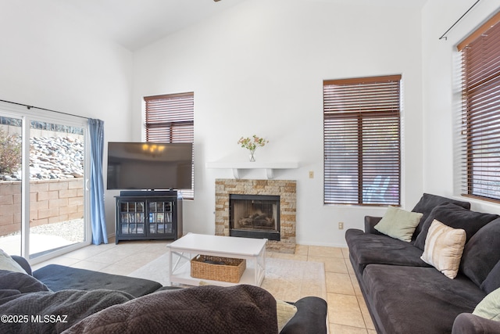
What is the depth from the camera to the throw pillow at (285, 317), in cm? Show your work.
Opposite edges: (277, 299), (278, 333)
True size parallel to the image plane ≈ 12.9 cm
Apparent size = sqrt((278 - 277)^2 + (333 - 299)^2) = 34 px
Focal length ≈ 240 px
Depth = focal length * true size / apparent size = 240 * 12.9 / 34 = 91.1 cm
